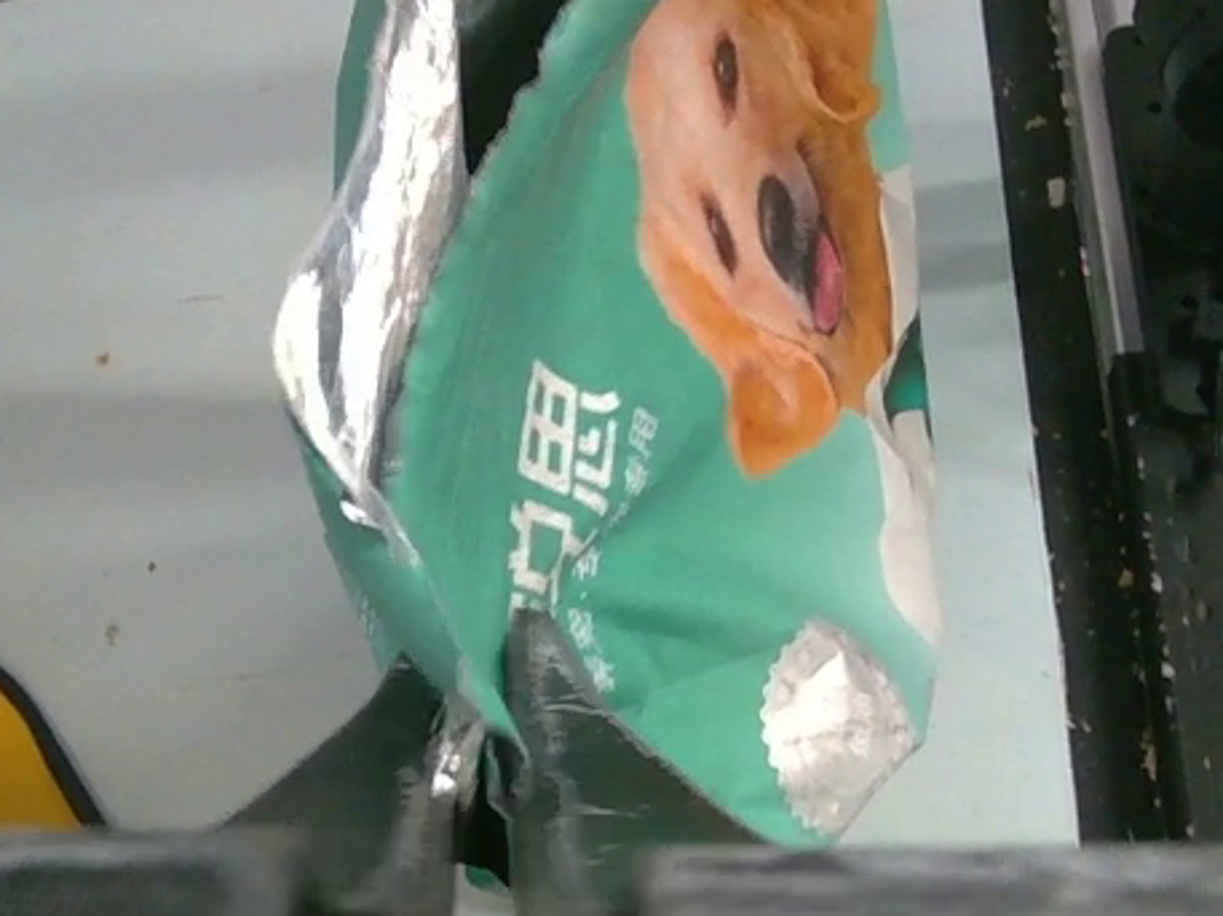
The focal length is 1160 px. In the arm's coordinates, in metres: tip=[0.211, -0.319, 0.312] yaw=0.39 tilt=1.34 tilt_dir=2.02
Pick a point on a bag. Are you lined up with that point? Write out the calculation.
Bag: at (603, 344)
Spot straight below the gripper: (493, 639)
Offset right in the picture ≈ 0.015 m
Offset up in the picture ≈ 0.051 m
Picture right, in the arm's axes = (cos(yaw), sin(yaw)) = (cos(0.39), sin(0.39)) = (0.925, 0.380)
Picture up, in the arm's axes = (-sin(yaw), cos(yaw)) = (-0.380, 0.925)
Move = offset right × picture right + offset up × picture up = 0.015 × (0.925, 0.380) + 0.051 × (-0.380, 0.925) = (-0.006, 0.053) m
Target = tip + move = (0.211, -0.319) + (-0.006, 0.053) = (0.205, -0.266) m
Length of the move = √((-0.006)² + 0.053²) = 0.053 m
Lined up (within 0.02 m)? 0.053 ≥ 0.02, so no
